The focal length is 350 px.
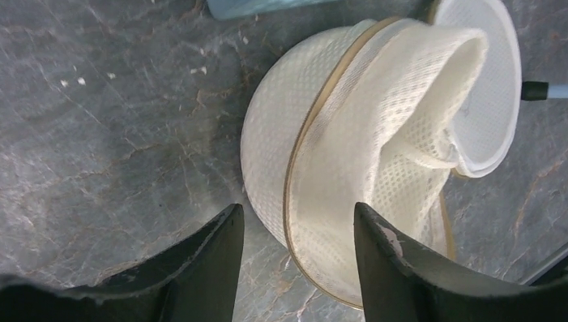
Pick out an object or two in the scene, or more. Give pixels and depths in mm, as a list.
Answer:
- bag (359,134): 160 mm

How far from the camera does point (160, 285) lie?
0.228 ft

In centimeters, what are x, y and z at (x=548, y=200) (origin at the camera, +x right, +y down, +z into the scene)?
(32.0, 4.8, 40.3)

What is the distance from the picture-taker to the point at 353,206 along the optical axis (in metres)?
0.165

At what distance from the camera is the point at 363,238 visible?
12.0 centimetres

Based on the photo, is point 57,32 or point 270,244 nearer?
point 57,32

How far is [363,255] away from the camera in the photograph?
120 mm

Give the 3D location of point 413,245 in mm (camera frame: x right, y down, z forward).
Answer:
(36, 24, 95)

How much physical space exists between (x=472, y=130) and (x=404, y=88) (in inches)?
7.48

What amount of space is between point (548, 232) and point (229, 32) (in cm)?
44.6

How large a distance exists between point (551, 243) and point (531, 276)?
5.3cm

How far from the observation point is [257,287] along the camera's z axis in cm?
23.5

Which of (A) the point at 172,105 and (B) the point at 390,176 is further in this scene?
(B) the point at 390,176

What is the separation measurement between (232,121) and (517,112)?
11.08 inches

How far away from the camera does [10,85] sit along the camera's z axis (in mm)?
164

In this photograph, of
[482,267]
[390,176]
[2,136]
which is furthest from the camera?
[482,267]

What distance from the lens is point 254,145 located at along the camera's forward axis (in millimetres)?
198

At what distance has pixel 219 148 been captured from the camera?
0.212 metres
